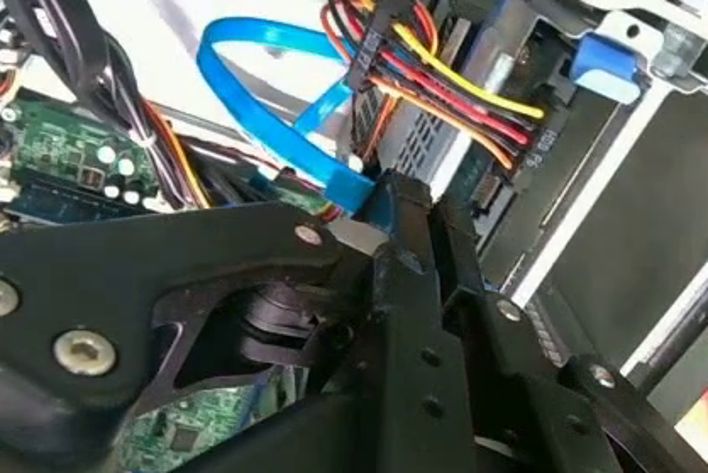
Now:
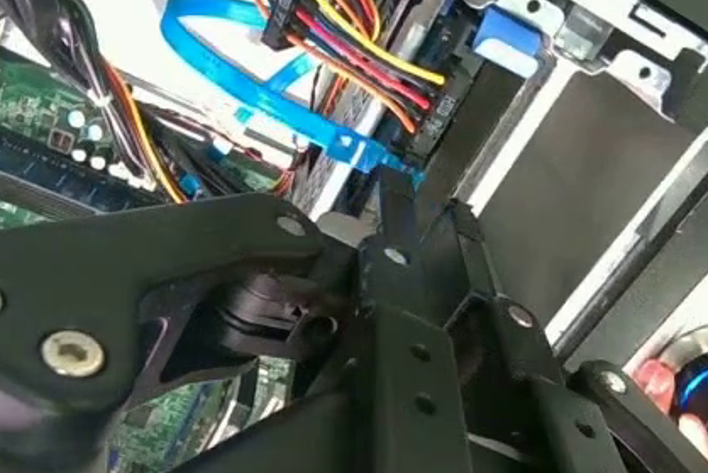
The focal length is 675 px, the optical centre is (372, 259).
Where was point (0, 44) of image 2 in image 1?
[22, 86]
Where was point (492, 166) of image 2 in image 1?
[583, 192]
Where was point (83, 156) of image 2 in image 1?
[116, 192]
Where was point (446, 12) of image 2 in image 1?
[528, 38]
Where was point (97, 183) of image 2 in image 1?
[128, 214]
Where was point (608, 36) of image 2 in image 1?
[702, 52]
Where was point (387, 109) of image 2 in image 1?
[475, 143]
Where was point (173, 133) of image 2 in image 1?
[218, 165]
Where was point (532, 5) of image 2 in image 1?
[632, 30]
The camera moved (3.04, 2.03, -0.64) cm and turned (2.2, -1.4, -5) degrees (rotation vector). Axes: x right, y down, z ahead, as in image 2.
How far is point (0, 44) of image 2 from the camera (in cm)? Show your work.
Same point in image 1: (22, 86)
Lens distortion: small
With the camera's turn undone = (22, 86) rotated by (-2.2, 1.4, 5) degrees = (61, 87)
Disparity in x = 61 - 0 = 61 px
Pixels from centre = 61 - 372 = -311 px
Depth = (focal length · move right - pixels from centre · move ahead) / disparity = (675 · 3.04 - (-311) · (-0.64)) / 61 = (2052 - 199.04) / 61 = 1852.96 / 61 = 30.4 cm
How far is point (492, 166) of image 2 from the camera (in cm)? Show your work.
Same point in image 1: (583, 192)
Lens distortion: small
With the camera's turn undone = (583, 192) rotated by (-2.2, 1.4, 5) degrees = (605, 237)
Disparity in x = 605 - 492 = 113 px
Pixels from centre = 605 - 372 = 233 px
Depth = (focal length · move right - pixels from centre · move ahead) / disparity = (675 · 3.04 - 233 · (-0.64)) / 113 = (2052 - (-149.12)) / 113 = 2201.12 / 113 = 19.5 cm
